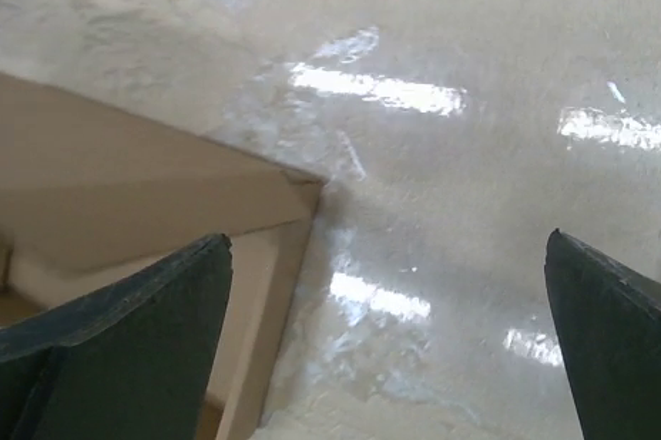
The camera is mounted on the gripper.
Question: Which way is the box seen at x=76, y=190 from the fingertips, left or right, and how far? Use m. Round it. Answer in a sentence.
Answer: The left-right offset of the box seen at x=76, y=190 with respect to the end effector is 0.08 m to the left.

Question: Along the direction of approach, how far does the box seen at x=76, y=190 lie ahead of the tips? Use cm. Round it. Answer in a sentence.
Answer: Measured along the approach axis, the fingertips are short of the box seen at x=76, y=190 by 1 cm.

